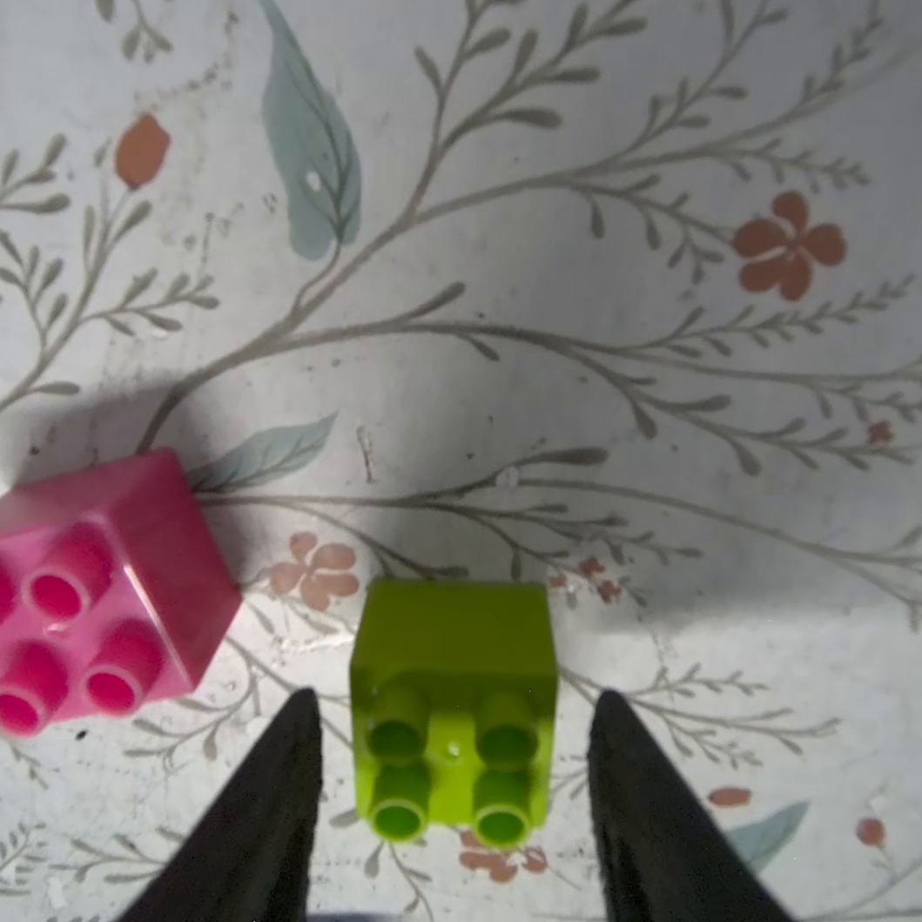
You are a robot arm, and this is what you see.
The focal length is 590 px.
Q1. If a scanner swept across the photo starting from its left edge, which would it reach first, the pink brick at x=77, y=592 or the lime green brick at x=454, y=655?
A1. The pink brick

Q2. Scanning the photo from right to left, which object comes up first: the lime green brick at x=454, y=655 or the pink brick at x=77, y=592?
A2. The lime green brick

